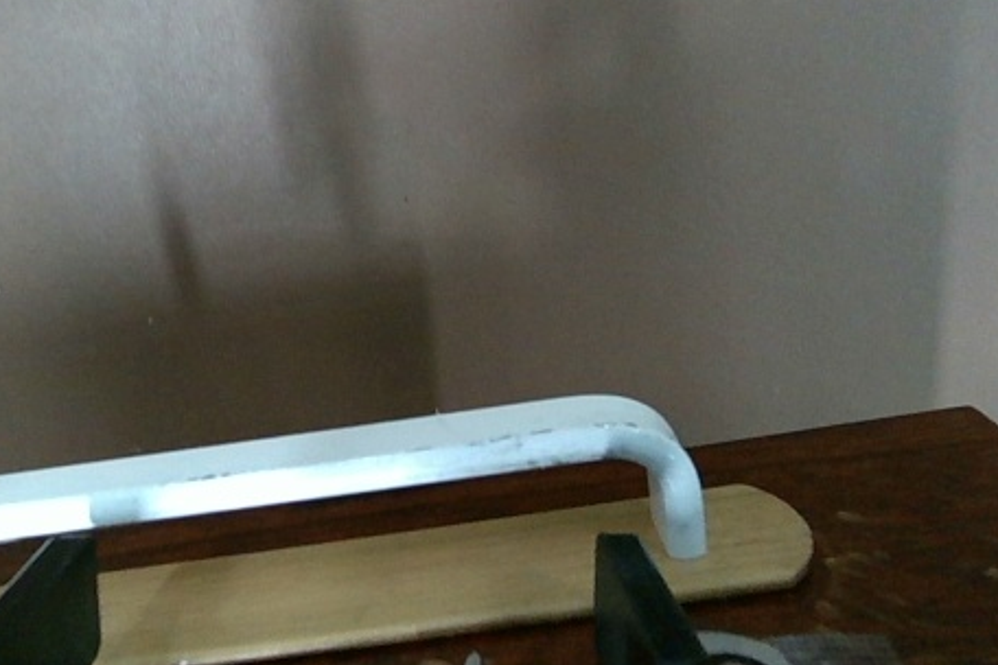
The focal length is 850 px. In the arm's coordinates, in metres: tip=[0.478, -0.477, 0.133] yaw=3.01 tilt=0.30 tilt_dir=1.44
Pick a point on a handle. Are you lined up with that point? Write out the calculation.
Handle: pixel (263, 471)
Spot straight below the gripper: (368, 267)
Error right in the picture ~ -0.015 m
Error up in the picture ~ 0.020 m (as if seen from straight overhead; perspective puts the point's pixel below the landing spot)
Picture right, in the arm's axes = (cos(yaw), sin(yaw)) = (cos(3.01), sin(3.01)) = (-0.991, 0.131)
Picture up, in the arm's axes = (-sin(yaw), cos(yaw)) = (-0.131, -0.991)
Move = error right * picture right + error up * picture up = -0.015 * (-0.991, 0.131) + 0.020 * (-0.131, -0.991) = (0.012, -0.022) m
Goal = tip + move = (0.478, -0.477) + (0.012, -0.022) = (0.490, -0.499) m
Distance to move = sqrt(0.012**2 + (-0.022)**2) = 0.025 m
Lined up (within 0.02 m)? 0.025 >= 0.02, so no
